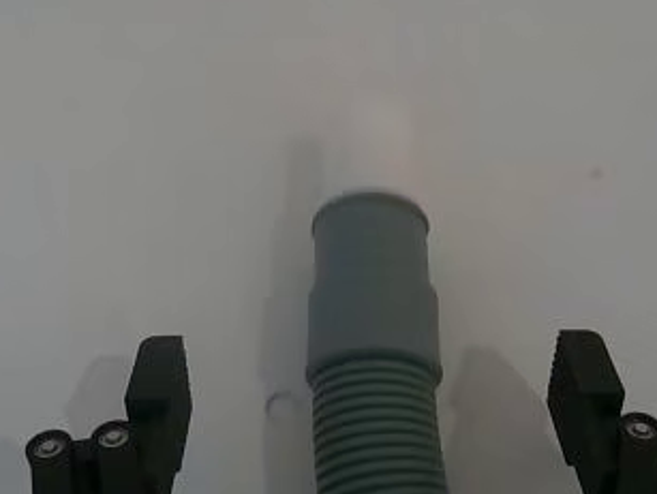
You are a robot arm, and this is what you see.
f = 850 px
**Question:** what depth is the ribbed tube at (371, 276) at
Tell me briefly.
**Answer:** In this image, the depth of the ribbed tube at (371, 276) is roughly 6.3 inches.

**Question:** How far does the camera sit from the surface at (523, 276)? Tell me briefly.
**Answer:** The distance from the camera to the surface at (523, 276) is 7.0 inches.

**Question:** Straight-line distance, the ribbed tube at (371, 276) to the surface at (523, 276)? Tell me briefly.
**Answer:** The estimated distance from the surface at (523, 276) to the ribbed tube at (371, 276) is 1.5 inches.

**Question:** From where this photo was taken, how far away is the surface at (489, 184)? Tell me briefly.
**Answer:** The surface at (489, 184) sits 7.4 inches from the camera.

